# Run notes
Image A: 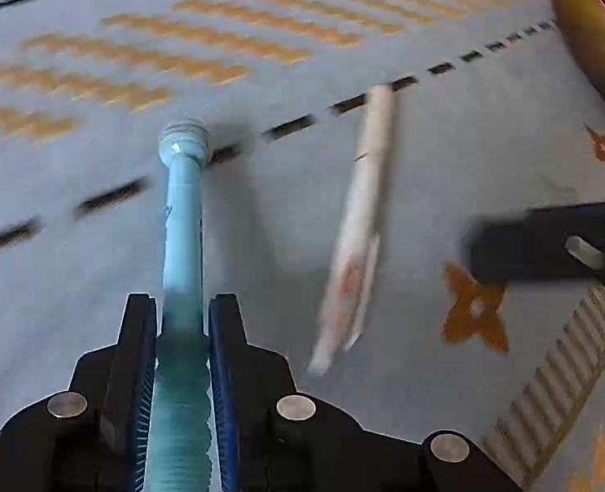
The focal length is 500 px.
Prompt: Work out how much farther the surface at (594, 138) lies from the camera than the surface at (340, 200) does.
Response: 10.9 centimeters

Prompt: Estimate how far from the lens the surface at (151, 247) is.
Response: 15.4 centimeters

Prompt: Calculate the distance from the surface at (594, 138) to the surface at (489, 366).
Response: 21.3 centimeters

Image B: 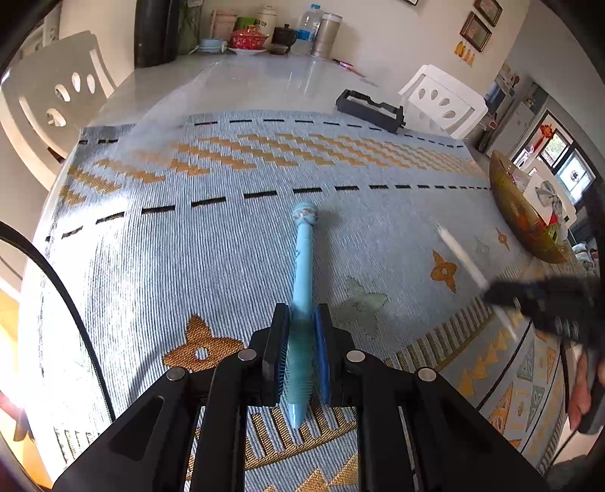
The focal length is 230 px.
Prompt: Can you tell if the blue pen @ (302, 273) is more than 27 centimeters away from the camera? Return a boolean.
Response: false

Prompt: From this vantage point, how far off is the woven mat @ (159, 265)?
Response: 12.4 centimeters

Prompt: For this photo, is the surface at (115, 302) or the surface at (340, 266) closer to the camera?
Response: the surface at (115, 302)

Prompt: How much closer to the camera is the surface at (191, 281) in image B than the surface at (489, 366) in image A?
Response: 5.3 centimeters

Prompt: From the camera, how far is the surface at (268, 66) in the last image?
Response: 41.4 centimeters

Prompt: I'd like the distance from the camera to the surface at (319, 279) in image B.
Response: 14.7 centimeters

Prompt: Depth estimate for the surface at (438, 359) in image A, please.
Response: 17.2 centimeters

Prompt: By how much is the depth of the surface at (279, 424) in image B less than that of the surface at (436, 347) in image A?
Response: 7.8 centimeters

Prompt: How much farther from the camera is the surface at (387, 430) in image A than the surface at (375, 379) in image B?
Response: 8.7 centimeters

